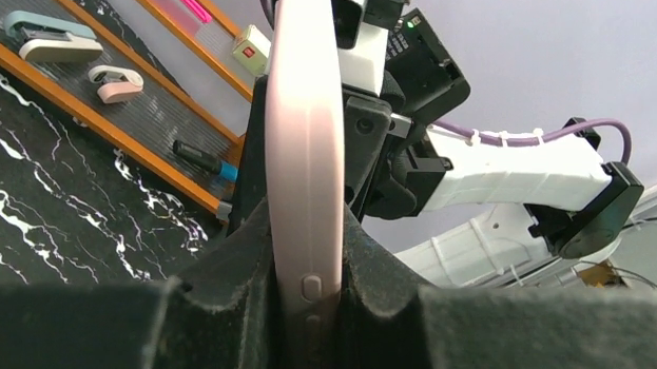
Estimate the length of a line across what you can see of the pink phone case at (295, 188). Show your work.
Physical span ≈ 1.2 cm
Endpoints: (267, 188), (343, 188)
Span in the image = 343 − 267 = 76 px
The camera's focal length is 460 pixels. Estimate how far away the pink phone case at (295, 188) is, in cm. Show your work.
Distance = focal length × physical span ÷ span in the image = 460 × 1.2 ÷ 76 = 7.3 cm
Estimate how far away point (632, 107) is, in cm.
70.0
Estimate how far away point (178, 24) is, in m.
0.501
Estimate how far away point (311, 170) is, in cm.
7.0
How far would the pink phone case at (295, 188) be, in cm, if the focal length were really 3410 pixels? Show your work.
Distance = focal length × physical span ÷ span in the image = 3410 × 1.2 ÷ 76 = 53.8 cm
